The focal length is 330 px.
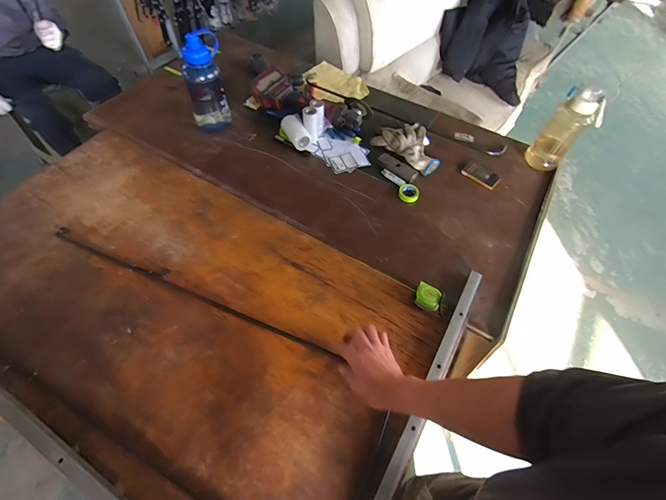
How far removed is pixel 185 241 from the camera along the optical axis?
83.8 cm

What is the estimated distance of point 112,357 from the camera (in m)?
0.68

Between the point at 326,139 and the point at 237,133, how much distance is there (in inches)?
11.48

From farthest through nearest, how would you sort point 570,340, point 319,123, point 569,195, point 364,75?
point 569,195 → point 364,75 → point 570,340 → point 319,123

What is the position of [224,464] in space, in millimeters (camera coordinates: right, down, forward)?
(-189, 375, 580)

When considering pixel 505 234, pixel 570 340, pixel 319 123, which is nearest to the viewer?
pixel 505 234

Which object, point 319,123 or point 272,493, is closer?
point 272,493

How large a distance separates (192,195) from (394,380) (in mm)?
718

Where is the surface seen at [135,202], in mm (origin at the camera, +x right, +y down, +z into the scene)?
(-539, -131, 904)

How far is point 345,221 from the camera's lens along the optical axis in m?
0.88

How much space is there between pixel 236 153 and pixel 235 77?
0.44 m

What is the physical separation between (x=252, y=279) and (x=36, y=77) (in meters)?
1.73

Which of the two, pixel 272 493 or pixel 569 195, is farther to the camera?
pixel 569 195

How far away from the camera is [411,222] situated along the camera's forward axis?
897mm

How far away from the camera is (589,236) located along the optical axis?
181.4 centimetres

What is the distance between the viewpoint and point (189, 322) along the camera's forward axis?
0.72m

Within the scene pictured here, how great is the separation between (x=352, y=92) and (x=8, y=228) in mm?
1115

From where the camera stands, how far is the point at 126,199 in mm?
905

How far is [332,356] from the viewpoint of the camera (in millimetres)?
691

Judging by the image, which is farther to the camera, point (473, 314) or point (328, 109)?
point (328, 109)

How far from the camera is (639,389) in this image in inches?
11.73

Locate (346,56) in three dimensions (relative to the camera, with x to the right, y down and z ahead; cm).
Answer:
(6.3, -93.4, 160.5)

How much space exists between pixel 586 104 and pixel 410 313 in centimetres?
71.0
